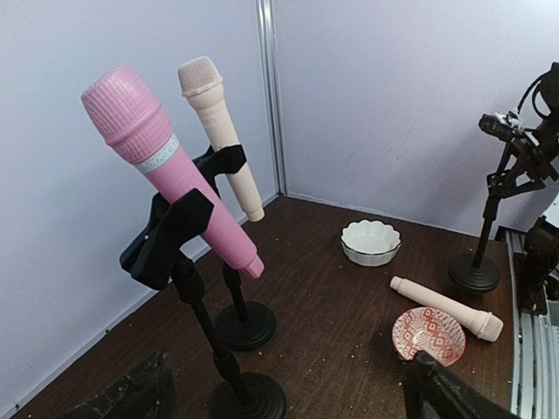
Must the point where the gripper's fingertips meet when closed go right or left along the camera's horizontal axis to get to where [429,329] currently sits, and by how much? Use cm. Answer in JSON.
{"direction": "right", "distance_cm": 23.5}

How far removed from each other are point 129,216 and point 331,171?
59.1 cm

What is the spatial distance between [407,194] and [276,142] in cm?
43.6

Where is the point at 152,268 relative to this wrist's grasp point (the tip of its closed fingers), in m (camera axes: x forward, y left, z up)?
(0.095, 0.095, 0.019)

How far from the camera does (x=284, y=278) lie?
2.018ft

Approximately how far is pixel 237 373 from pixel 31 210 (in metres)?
0.419

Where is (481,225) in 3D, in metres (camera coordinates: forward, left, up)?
(0.705, -0.546, -0.019)

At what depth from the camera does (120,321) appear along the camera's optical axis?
1.701 feet

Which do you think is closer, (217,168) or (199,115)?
(199,115)

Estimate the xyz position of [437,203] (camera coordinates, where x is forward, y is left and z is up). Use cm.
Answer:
(75.3, -42.0, 4.2)

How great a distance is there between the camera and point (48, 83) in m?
0.340

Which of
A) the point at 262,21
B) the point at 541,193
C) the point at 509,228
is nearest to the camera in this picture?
the point at 541,193

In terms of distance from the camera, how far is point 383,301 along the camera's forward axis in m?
0.527

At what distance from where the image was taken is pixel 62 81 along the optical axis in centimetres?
36.1

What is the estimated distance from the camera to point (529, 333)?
0.390 meters

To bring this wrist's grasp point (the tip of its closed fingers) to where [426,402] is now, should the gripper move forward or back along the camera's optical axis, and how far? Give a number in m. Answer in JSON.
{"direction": "back", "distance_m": 0.017}

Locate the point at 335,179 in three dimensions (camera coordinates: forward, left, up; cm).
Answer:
(89.5, -14.9, 12.2)

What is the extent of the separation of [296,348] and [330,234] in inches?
13.66

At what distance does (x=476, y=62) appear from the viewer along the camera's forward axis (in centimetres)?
53.0

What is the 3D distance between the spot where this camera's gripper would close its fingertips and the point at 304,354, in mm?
390

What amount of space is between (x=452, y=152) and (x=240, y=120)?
57.7 centimetres

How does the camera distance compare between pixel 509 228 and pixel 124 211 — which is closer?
pixel 124 211

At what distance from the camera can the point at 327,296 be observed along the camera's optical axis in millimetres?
557

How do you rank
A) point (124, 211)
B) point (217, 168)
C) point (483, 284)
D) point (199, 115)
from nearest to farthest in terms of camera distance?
point (199, 115)
point (217, 168)
point (483, 284)
point (124, 211)

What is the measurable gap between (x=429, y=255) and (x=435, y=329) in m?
0.243

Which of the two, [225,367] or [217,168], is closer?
[225,367]

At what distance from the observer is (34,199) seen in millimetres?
365
